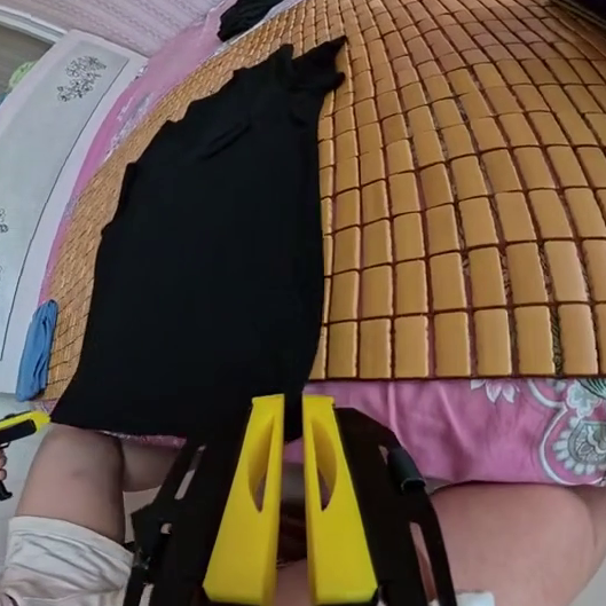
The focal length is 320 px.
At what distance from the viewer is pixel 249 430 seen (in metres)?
0.091

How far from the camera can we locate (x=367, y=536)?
5.7 cm

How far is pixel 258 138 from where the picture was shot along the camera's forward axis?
328mm

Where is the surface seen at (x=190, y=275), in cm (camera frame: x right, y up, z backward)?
(-10.5, 2.9, -29.9)

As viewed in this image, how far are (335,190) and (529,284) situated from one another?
154mm

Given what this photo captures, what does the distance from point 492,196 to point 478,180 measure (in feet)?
0.050

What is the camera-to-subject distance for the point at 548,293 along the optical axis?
0.139 metres

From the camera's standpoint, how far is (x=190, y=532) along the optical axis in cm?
5.5

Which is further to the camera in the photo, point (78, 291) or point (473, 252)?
point (78, 291)

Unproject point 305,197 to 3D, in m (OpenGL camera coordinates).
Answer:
(0.002, 0.085, -0.258)

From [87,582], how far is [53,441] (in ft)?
0.934

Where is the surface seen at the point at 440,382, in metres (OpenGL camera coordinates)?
(0.072, -0.037, -0.155)

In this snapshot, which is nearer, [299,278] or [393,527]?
[393,527]

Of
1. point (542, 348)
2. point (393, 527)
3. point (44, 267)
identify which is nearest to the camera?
point (393, 527)

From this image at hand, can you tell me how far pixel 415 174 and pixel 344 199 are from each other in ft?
0.176

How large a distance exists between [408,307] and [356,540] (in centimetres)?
13.9

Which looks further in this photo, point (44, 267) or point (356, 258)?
point (44, 267)

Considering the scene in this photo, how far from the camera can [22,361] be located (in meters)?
0.651

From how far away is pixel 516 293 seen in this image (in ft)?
0.483

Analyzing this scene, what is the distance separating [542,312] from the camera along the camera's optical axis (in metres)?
0.136

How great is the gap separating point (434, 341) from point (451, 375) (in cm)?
2.0

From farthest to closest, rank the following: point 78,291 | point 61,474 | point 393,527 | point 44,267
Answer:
point 44,267, point 78,291, point 61,474, point 393,527

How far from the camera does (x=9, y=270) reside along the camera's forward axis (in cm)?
79.9
